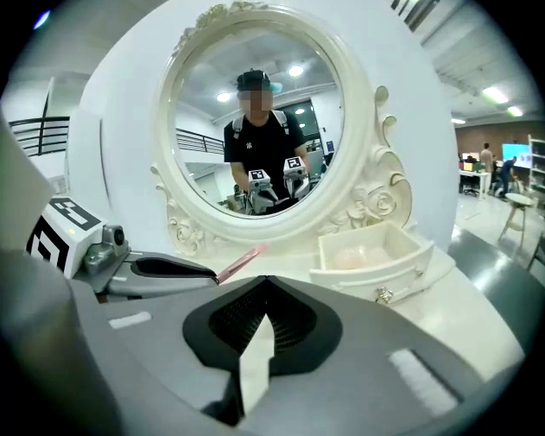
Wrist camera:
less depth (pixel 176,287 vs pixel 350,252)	pixel 176,287
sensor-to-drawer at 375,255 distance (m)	0.204
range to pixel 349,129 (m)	0.190
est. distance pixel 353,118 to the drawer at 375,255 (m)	0.253
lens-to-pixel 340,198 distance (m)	0.223
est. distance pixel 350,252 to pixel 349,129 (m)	0.229
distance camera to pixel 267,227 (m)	0.274
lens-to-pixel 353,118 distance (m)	0.179
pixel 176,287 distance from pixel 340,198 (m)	0.264
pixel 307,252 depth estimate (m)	0.292
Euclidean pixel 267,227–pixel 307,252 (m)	0.112
